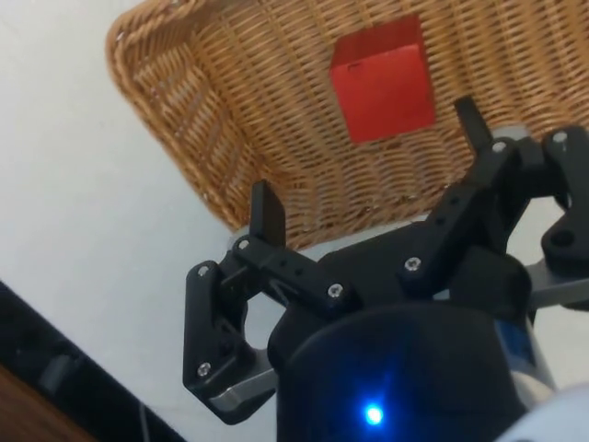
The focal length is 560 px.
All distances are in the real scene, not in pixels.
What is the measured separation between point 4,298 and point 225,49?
0.738 meters

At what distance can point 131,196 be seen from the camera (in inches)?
19.03

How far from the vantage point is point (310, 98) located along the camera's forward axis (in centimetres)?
38.7

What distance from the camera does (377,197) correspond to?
15.51 inches

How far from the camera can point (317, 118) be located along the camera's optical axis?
0.396m

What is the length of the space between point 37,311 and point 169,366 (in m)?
0.154

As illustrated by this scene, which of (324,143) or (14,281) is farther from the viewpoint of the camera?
(14,281)

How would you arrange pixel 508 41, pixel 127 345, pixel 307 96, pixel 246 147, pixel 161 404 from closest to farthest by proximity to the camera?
pixel 508 41
pixel 307 96
pixel 246 147
pixel 127 345
pixel 161 404

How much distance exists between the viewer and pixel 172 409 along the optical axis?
696mm

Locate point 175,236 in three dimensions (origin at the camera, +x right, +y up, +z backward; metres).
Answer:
(-0.110, -0.005, -0.507)

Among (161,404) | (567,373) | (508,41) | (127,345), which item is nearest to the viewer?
(508,41)

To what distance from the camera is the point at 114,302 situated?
579 millimetres

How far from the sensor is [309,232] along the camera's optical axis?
0.409 meters

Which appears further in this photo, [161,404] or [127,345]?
[161,404]

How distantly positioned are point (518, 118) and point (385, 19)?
110mm

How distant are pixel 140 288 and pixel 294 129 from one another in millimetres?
255

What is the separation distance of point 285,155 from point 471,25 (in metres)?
0.153

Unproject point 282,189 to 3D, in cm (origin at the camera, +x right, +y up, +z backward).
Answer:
(-1.0, 3.2, -43.2)

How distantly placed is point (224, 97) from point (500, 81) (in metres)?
0.185

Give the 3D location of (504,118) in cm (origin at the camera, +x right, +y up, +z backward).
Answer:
(13.8, 7.5, -37.4)

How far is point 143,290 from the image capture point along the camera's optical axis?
22.05 inches

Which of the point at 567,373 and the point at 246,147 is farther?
the point at 567,373

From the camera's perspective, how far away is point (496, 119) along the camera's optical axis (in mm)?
375
